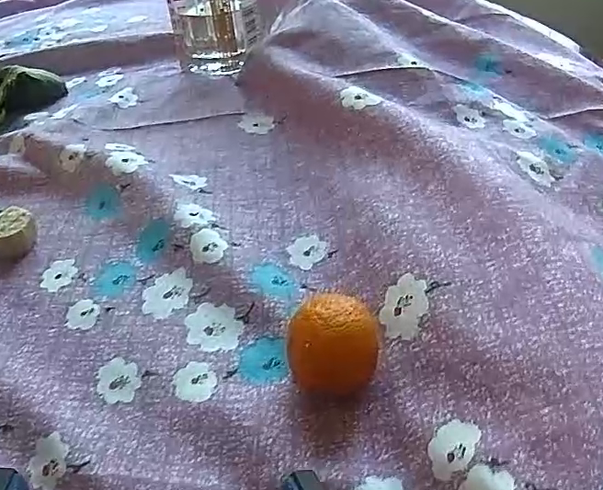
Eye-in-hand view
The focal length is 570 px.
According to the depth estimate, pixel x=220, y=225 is twenty-seven centimetres from the camera.
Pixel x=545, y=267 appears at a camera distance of nineteen centimetres.
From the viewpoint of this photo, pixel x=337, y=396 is nineteen centimetres away.
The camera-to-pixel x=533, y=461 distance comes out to fourteen centimetres.
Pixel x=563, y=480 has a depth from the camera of thirteen centimetres.
